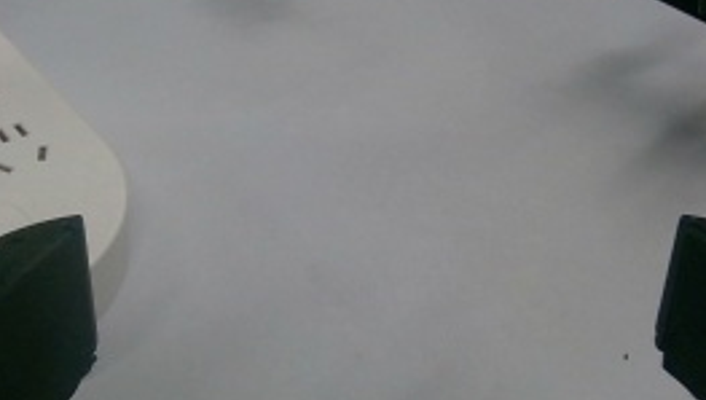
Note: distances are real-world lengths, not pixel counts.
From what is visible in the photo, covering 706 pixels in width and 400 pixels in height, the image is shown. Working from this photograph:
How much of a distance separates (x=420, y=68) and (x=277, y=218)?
161mm

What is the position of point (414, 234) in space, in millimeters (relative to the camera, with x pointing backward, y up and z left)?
(-258, -15, -27)

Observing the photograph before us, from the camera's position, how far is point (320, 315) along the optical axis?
0.22 meters

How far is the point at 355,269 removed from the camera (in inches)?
9.30

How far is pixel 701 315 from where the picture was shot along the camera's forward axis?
0.271 ft

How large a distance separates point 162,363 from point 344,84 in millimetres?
191

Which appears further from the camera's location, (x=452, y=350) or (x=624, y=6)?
(x=624, y=6)

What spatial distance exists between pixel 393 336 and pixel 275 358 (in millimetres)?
46

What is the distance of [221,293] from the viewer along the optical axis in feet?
0.69

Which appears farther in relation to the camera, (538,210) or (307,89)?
(307,89)

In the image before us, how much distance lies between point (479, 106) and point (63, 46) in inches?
9.03

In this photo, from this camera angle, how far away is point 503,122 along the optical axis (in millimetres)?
340

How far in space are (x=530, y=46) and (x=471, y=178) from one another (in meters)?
0.17

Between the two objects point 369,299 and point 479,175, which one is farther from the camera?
point 479,175

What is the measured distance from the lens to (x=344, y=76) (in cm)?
33.2

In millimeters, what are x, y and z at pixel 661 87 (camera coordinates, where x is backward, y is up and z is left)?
(-423, 80, -218)

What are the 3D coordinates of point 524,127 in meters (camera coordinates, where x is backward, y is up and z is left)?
(-0.342, 0.042, -0.099)

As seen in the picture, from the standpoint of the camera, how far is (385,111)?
0.32 m

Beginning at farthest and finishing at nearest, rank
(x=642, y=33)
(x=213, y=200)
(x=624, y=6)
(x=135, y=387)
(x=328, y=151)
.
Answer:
(x=624, y=6), (x=642, y=33), (x=328, y=151), (x=213, y=200), (x=135, y=387)

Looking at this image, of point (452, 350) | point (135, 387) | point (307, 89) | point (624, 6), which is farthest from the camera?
point (624, 6)

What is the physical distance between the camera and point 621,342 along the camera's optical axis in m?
0.24

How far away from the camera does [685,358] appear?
0.281ft

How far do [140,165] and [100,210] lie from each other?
2.66 inches
